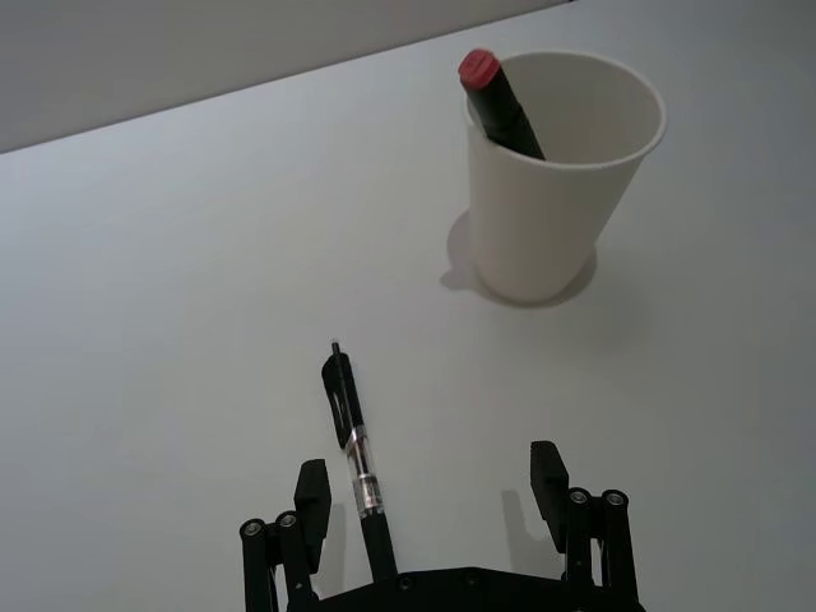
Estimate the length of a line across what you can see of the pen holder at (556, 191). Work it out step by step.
Real size ≈ 13.9 cm
Edges: (475, 264), (601, 57)
Size in the image = √((601 - 475)² + (264 - 57)²) = 242 px
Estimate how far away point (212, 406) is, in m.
0.30
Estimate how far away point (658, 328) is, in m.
0.34
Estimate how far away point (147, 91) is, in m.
0.41
